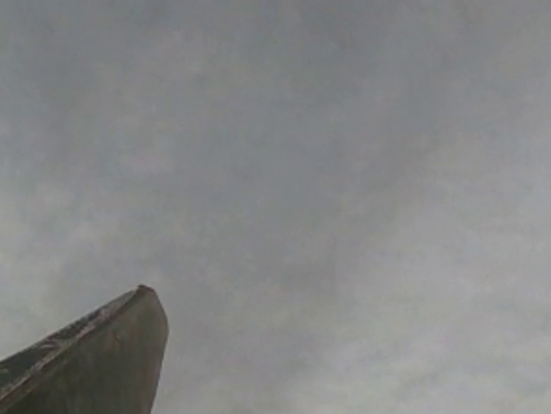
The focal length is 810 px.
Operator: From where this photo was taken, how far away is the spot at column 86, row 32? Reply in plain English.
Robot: That's 18 cm.
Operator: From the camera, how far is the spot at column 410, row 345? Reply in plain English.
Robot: I'd estimate 24 cm.
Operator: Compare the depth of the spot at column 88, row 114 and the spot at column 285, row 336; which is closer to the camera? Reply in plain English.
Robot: The spot at column 88, row 114 sits closer.
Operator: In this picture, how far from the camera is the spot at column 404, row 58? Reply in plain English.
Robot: Its depth is about 20 cm.
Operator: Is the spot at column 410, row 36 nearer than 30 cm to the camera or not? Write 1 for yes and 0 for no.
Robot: 1
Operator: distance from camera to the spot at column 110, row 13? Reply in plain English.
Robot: The camera is 18 cm from the spot at column 110, row 13.
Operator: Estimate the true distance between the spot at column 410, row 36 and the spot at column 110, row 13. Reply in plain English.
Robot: Around 7 cm, point to point.
